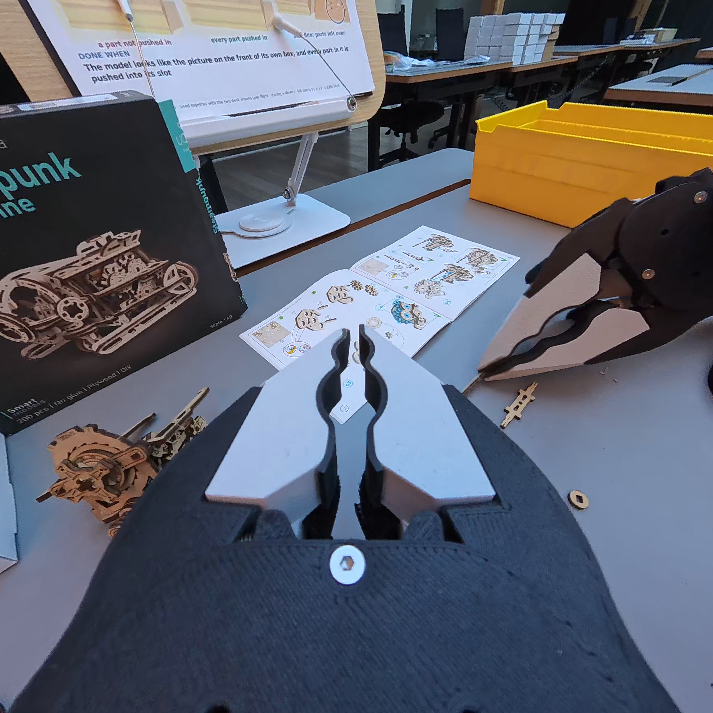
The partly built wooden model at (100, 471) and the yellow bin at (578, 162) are 21.0 inches apart.
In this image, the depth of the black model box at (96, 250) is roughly 7.7 inches.
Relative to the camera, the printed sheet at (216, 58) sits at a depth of 10.3 inches.
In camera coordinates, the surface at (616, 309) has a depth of 7.5 inches.
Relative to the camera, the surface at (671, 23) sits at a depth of 173.1 inches.
